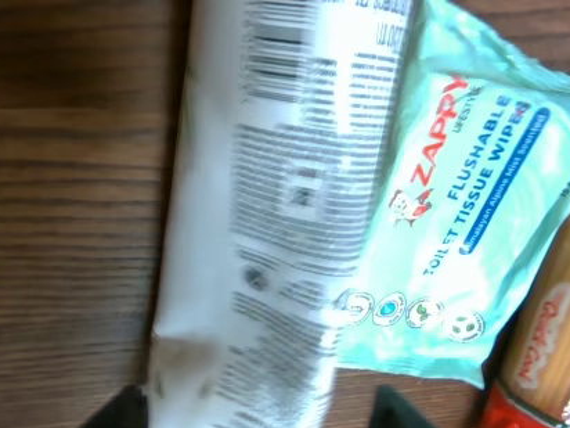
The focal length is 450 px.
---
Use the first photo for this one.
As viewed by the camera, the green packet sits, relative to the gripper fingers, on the right.
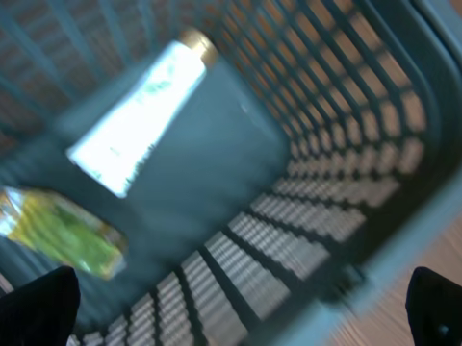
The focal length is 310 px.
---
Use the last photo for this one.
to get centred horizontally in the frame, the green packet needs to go right.
